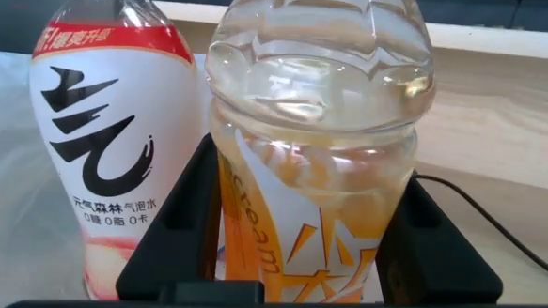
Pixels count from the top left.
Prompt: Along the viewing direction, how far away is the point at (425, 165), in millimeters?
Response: 402

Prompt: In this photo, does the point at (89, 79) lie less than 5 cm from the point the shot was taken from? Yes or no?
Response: No

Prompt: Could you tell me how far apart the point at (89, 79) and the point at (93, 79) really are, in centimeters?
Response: 0.1

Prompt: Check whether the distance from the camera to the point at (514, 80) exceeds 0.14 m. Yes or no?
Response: Yes

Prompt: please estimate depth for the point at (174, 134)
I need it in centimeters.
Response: 11.6

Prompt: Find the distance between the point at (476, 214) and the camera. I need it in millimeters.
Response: 314

